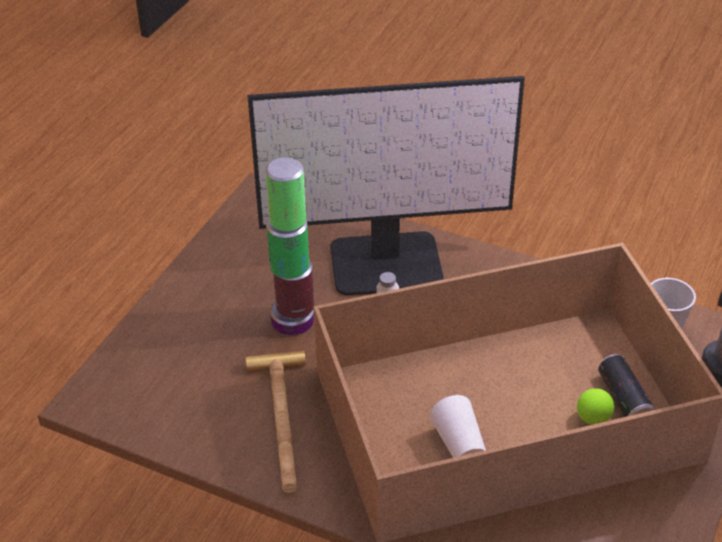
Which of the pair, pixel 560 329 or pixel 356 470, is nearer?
pixel 356 470

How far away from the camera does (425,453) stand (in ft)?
6.98

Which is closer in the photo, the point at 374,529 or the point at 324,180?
the point at 374,529

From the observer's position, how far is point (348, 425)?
204.4 centimetres

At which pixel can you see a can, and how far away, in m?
(288, 251), 2.200 m

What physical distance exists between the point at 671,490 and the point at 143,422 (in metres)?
0.94

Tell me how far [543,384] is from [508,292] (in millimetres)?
183

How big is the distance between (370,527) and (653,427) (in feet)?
1.63

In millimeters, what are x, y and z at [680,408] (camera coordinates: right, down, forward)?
(523, 225, 1982)

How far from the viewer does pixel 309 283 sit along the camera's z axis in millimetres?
2283

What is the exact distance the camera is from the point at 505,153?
7.630ft

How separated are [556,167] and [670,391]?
6.146 ft

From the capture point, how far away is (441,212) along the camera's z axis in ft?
7.91

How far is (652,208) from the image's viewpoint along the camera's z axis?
12.528 ft

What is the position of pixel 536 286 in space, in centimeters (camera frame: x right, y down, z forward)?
(33.0, 3.0, 228.2)

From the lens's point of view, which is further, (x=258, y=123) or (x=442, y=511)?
(x=258, y=123)

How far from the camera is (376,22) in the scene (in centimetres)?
465.2

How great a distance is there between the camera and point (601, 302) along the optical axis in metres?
2.37
